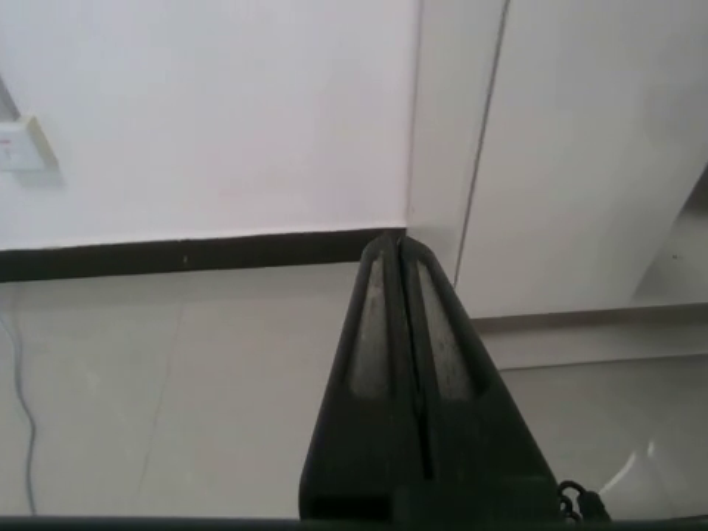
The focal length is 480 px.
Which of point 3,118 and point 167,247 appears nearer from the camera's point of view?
point 3,118

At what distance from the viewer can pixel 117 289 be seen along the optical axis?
30.79 inches

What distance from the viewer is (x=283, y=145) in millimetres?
685

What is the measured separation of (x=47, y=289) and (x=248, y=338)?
0.348 meters

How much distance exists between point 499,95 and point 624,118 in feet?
0.410

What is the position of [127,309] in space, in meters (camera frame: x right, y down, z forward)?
(-0.357, 0.068, 0.758)

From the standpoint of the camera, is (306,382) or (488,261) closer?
(488,261)

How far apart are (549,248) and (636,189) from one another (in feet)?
0.330

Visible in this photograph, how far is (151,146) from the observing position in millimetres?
668

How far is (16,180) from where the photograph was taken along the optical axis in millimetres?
679

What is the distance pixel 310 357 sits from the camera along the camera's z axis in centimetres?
70.8

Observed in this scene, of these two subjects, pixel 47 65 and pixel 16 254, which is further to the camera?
pixel 16 254

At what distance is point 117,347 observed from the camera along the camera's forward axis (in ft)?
2.347

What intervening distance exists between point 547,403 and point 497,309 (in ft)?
0.617

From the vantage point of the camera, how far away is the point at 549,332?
2.318 ft

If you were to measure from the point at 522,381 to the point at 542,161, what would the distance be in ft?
1.209

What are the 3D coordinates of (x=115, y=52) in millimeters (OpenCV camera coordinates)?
(-289, -258, 586)

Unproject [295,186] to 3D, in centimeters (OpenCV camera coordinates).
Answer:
(-8.9, -11.9, 73.0)

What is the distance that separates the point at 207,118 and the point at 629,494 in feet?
2.367

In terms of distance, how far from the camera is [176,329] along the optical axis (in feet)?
2.413

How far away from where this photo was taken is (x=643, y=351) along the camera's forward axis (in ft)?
2.327

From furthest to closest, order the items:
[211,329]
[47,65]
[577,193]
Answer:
1. [211,329]
2. [47,65]
3. [577,193]

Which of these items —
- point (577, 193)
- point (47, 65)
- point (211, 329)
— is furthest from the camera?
point (211, 329)
